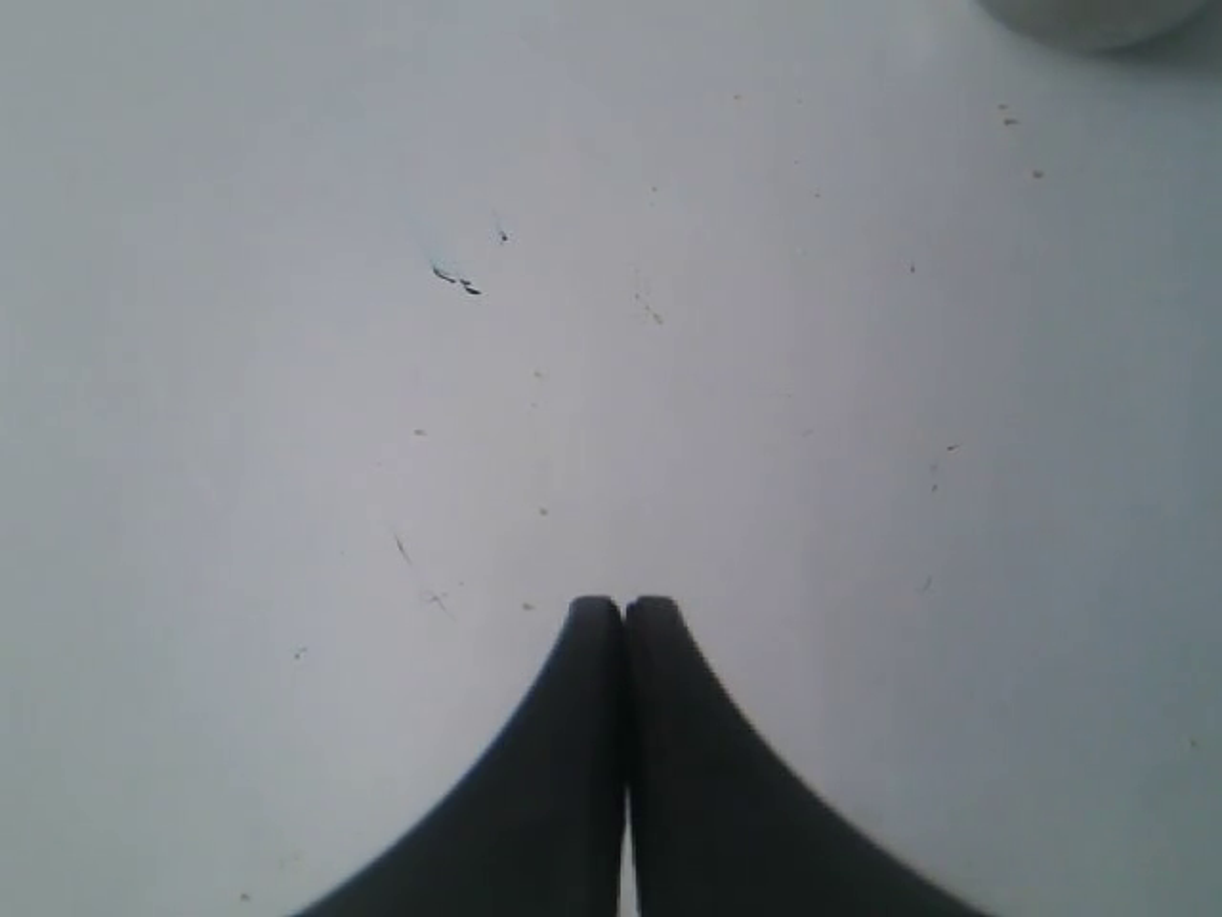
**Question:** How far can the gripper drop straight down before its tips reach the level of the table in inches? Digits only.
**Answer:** 4.2

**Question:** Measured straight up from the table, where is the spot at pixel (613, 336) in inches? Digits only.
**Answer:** 0.0

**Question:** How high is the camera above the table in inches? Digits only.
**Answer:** 9.0

